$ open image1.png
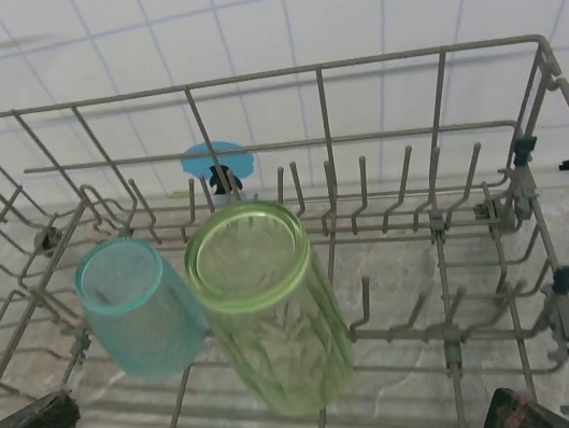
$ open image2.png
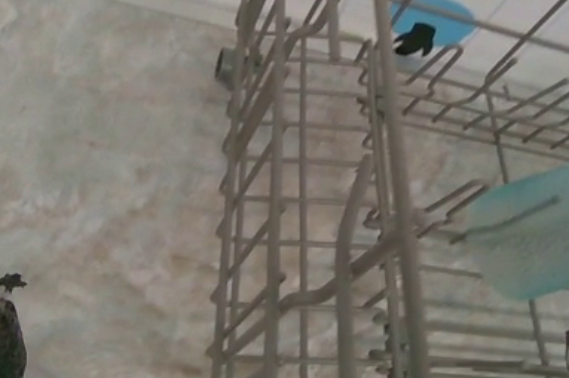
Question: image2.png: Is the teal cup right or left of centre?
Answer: Right.

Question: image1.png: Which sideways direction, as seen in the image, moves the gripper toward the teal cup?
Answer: Left.

